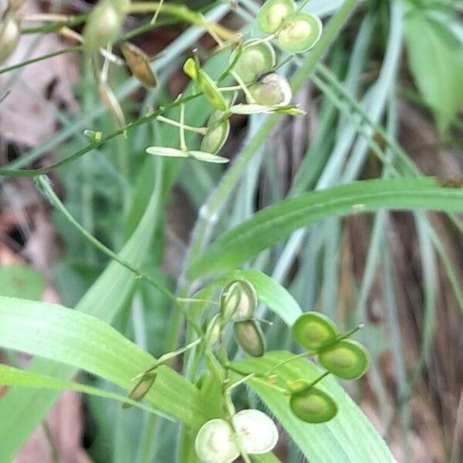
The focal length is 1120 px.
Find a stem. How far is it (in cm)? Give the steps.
Pixel: (94, 241)
Edges: (37, 184), (174, 301)
Span in pixels = √((174 - 37)² + (301 - 184)²) = 180 px
Actual span ≈ 2.2 cm
Distance = focal length · actual span / span in pixels = 1120 · 2.2 / 180 = 13.7 cm
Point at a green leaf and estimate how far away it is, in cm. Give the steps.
Pixel: (325, 435)
Edges: (246, 359), (391, 461)
Span in pixels = √((391 - 246)² + (461 - 359)²) = 177 px
Actual span ≈ 2.2 cm
Distance = focal length · actual span / span in pixels = 1120 · 2.2 / 177 = 13.9 cm
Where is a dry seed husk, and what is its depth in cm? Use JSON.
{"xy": [139, 64], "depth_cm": 14.3}
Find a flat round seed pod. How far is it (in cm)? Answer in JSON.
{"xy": [345, 359], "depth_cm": 12.2}
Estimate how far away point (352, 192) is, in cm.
15.2
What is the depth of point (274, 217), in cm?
15.5
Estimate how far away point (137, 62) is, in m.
0.143
